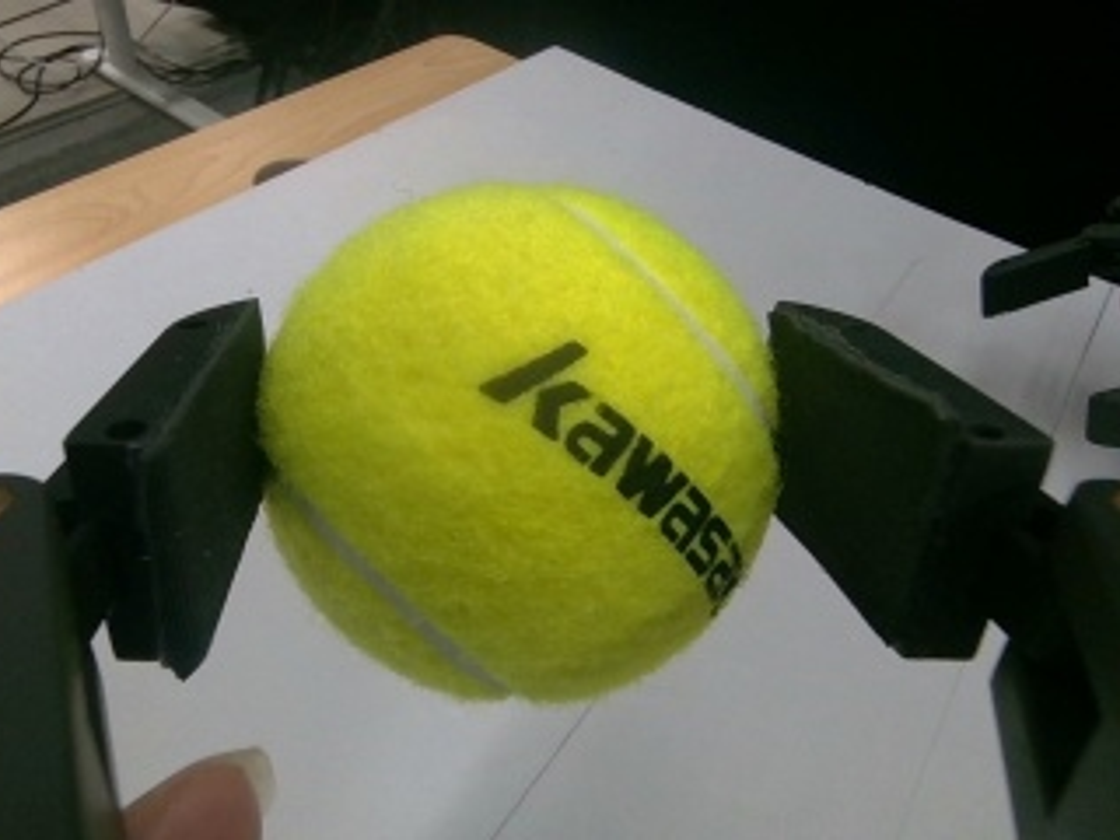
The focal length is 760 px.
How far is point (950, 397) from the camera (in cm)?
7.5
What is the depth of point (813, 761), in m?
0.238
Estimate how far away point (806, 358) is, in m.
0.090
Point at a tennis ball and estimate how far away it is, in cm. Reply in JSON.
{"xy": [519, 379], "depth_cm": 6.7}
